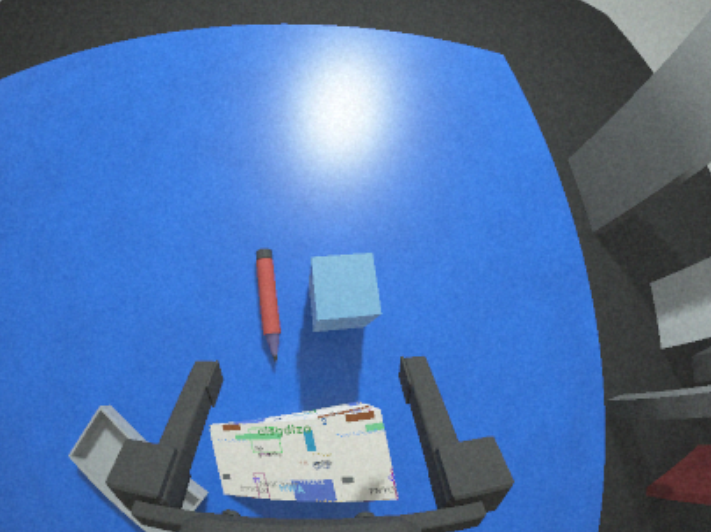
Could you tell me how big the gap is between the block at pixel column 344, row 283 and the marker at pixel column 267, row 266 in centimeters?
3
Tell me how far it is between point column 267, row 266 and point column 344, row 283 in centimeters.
8
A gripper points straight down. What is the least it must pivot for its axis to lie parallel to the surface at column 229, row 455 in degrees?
59
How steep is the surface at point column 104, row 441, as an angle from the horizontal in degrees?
0
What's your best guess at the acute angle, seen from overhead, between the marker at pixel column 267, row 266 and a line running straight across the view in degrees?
80
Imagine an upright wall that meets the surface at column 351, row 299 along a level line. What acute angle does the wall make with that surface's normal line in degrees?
0
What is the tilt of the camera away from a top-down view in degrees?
21
